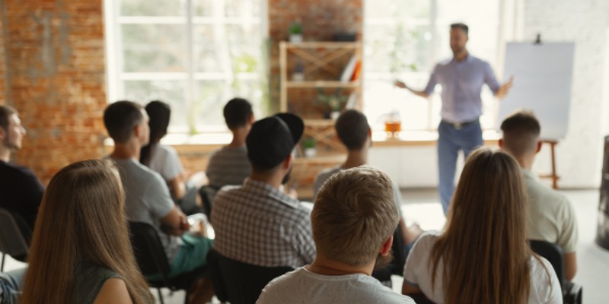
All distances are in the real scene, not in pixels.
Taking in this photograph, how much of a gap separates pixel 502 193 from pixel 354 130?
1420 millimetres

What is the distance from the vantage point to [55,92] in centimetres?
672

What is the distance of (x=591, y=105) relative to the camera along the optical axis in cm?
706

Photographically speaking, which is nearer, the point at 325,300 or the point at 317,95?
the point at 325,300

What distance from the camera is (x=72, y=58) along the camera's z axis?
6688 mm

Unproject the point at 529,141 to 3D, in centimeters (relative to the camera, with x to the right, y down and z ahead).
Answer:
(113, -5, 305)

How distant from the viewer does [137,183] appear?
120 inches

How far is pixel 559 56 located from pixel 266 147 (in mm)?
4915

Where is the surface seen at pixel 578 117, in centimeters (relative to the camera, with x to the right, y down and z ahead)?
(318, -40, 708)

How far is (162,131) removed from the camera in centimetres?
414

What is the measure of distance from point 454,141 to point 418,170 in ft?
5.65

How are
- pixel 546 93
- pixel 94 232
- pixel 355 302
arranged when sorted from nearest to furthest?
1. pixel 355 302
2. pixel 94 232
3. pixel 546 93

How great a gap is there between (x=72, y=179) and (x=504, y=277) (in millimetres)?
1358

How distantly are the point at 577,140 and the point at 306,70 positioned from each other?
3284 mm

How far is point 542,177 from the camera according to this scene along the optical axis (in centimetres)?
678

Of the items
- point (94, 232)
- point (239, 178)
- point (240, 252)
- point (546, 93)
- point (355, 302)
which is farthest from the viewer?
point (546, 93)

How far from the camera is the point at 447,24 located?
7.46 metres

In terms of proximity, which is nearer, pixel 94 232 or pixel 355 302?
pixel 355 302

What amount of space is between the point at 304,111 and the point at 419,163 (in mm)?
1503

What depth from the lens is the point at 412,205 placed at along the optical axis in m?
6.50

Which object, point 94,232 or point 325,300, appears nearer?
point 325,300

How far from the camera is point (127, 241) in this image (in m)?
1.85

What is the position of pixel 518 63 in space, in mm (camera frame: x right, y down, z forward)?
(2312, -957, 6566)
